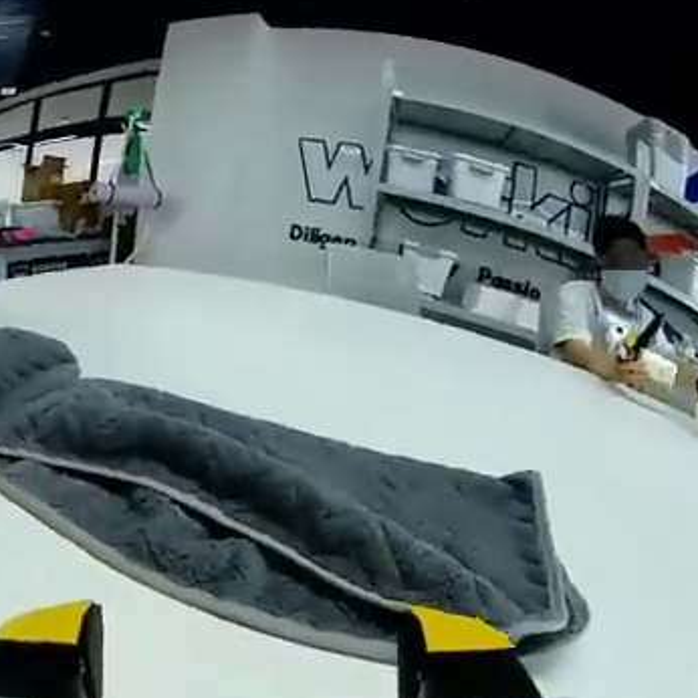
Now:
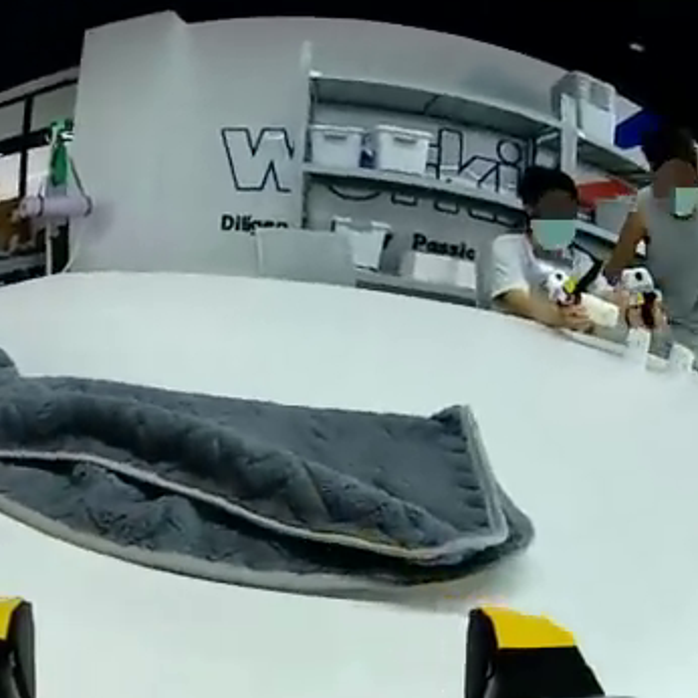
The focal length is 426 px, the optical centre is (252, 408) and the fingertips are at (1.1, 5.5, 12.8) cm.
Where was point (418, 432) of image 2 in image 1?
[487, 493]
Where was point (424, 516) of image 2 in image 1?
[491, 592]
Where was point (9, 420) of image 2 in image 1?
[67, 428]
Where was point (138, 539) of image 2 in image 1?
[200, 582]
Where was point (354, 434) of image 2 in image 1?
[423, 488]
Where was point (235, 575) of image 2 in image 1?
[300, 634]
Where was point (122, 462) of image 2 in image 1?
[187, 494]
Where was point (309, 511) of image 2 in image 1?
[382, 575]
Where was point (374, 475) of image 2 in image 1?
[444, 539]
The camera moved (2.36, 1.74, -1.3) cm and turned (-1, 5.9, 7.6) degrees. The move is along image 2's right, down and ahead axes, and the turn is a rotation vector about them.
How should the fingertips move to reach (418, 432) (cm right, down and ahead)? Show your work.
In image 1: (487, 493)
Lens distortion: too large to triangulate
Depth ≈ 29.5 cm
Right of the camera ≈ 12.1 cm
Down from the camera ≈ 1.8 cm
Offset = (right, down, depth) - fingertips = (12.1, 1.8, 29.5) - (1.1, 5.5, 12.8) = (11.0, -3.7, 16.7) cm
Between the fingers? no
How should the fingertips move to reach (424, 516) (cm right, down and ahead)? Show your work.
In image 1: (491, 592)
Lens distortion: too large to triangulate
Depth ≈ 19.4 cm
Right of the camera ≈ 8.5 cm
Down from the camera ≈ 5.4 cm
Offset = (right, down, depth) - fingertips = (8.5, 5.4, 19.4) - (1.1, 5.5, 12.8) = (7.4, -0.1, 6.6) cm
Between the fingers? no
